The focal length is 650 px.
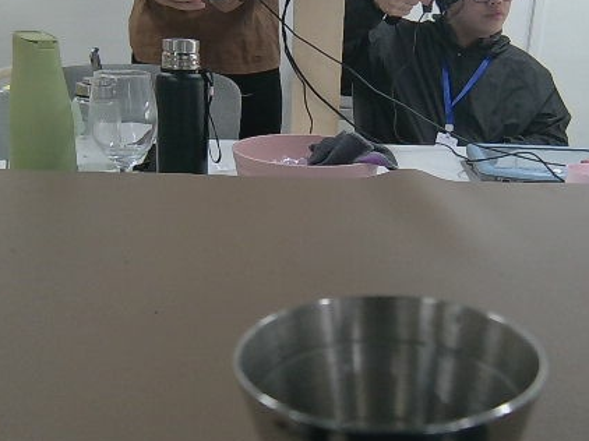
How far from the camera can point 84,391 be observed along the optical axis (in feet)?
1.009

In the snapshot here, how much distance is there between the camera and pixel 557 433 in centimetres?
28.5

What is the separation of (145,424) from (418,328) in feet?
0.436

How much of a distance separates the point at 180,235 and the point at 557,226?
322 mm

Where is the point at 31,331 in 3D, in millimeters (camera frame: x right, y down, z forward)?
(-142, 60, 358)

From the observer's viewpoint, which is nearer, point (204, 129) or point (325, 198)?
point (325, 198)

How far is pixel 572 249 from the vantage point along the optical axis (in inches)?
19.96

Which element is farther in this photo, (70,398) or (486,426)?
(70,398)

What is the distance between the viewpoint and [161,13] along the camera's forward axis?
1.571m

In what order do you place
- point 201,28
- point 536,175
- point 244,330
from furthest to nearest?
point 201,28 → point 536,175 → point 244,330

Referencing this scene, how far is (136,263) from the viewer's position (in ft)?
1.484

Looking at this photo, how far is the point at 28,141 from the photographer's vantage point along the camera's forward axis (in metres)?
0.714

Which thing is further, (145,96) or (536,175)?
(536,175)

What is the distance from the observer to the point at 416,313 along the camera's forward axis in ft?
0.740

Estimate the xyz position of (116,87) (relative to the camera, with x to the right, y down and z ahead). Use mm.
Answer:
(-194, -146, 716)

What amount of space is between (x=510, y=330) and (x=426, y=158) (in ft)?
3.531

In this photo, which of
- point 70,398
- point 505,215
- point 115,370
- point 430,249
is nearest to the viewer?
point 70,398

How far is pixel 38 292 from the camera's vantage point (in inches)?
15.96

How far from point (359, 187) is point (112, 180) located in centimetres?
24.3

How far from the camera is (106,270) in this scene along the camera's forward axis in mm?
440

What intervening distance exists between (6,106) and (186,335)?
54.3 cm

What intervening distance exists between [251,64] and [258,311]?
4.296 ft

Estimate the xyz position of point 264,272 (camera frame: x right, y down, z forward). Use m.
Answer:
(-0.020, 0.036, 0.443)
